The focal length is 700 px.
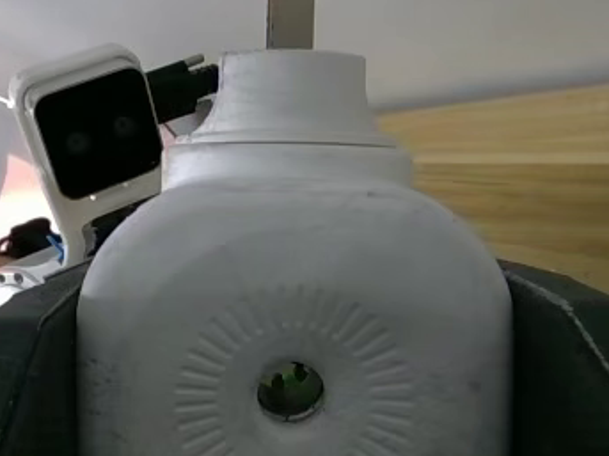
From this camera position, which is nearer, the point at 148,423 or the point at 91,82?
the point at 148,423

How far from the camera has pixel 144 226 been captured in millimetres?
86

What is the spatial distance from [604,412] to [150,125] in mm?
205

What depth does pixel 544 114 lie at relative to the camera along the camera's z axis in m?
0.498

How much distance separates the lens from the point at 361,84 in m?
0.102

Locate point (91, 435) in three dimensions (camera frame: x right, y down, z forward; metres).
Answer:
(-0.027, 0.026, 0.085)

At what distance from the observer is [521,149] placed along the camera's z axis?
0.504 meters

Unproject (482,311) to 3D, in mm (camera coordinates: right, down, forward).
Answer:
(22, 10, 88)

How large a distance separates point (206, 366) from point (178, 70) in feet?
0.628

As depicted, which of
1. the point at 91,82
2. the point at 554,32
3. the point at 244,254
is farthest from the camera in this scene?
the point at 554,32

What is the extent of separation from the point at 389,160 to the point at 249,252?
0.082ft

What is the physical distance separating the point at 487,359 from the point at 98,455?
0.050 m

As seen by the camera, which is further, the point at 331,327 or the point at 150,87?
the point at 150,87

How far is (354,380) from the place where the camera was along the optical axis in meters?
0.087

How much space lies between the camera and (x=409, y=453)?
88mm

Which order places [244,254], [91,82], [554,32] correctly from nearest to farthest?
[244,254] → [91,82] → [554,32]

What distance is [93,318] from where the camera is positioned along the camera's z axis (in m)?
0.083

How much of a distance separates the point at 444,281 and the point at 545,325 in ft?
0.041

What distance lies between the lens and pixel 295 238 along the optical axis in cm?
8.5

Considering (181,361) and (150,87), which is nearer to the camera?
(181,361)

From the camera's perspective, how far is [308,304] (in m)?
0.085

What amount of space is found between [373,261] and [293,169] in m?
0.017

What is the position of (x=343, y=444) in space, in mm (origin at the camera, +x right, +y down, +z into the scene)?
(5, 27, 88)
